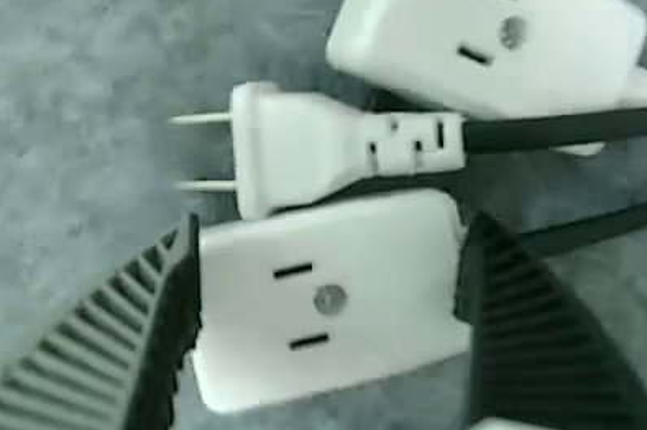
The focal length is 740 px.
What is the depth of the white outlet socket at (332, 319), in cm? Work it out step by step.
Real size ~ 3.0 cm
Edge pixels: (311, 210), (345, 386)
Size in the image = sqrt((345 - 311)**2 + (386 - 210)**2) = 179 px
Distance from the camera = focal length * real size / size in the image = 740 * 3.0 / 179 = 12.4 cm
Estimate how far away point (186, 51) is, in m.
0.147
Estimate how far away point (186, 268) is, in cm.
11.3
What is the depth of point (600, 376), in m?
0.089
